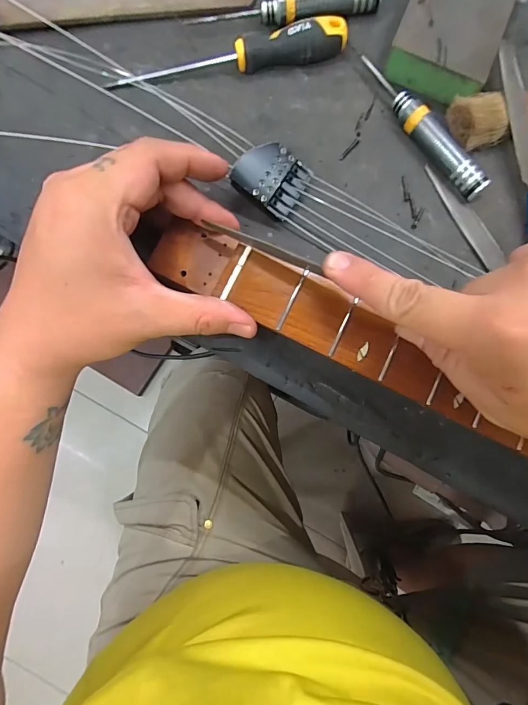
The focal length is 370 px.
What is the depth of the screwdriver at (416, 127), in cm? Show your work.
Edges: (359, 54), (481, 193)
Actual size across the view ≈ 13.0 cm
Apparent size = √((481 - 359)² + (193 - 54)²) = 185 px
Distance from the camera = focal length × actual size / apparent size = 370 × 13.0 / 185 = 26.0 cm
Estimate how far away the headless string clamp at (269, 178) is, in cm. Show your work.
Edges: (239, 157), (298, 204)
Actual size across the view ≈ 5.1 cm
Apparent size = √((298 - 239)² + (204 - 157)²) = 75 px
Distance from the camera = focal length × actual size / apparent size = 370 × 5.1 / 75 = 25.2 cm
